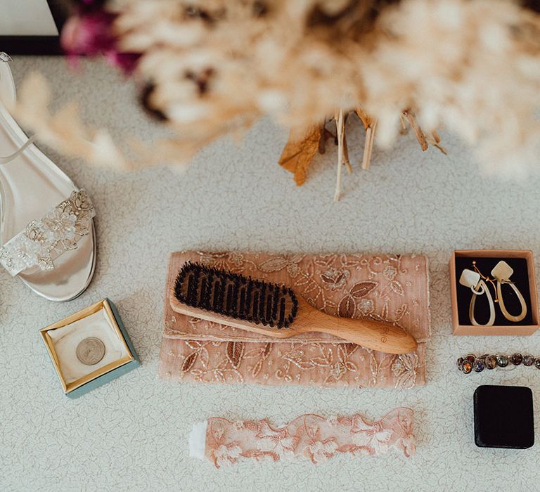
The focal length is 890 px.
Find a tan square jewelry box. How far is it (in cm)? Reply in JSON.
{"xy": [461, 290], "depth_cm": 74.9}
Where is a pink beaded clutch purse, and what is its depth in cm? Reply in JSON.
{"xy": [306, 350], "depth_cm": 74.4}
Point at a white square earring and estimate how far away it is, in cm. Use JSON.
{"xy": [477, 291], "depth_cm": 74.4}
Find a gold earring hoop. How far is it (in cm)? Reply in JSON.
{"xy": [505, 278], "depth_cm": 74.3}
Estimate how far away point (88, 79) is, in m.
0.83
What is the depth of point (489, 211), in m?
0.78
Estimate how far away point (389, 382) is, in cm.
73.8
